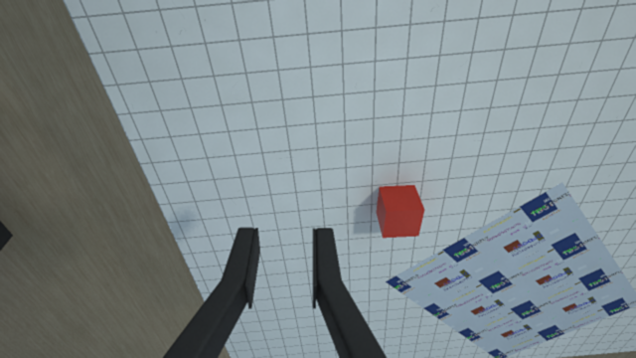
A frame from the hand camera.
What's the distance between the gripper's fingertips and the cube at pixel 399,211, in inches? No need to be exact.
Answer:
roughly 7 in
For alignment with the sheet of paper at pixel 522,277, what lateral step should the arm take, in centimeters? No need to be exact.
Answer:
Should be 26 cm right.
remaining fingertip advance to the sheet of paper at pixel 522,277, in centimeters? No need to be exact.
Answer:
About 16 cm.
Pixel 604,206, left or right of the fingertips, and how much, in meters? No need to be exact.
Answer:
0.31 m right, approximately.
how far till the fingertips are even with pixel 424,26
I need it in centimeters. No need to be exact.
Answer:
About 14 cm.
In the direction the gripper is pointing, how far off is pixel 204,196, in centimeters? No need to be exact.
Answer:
Close to 14 cm.
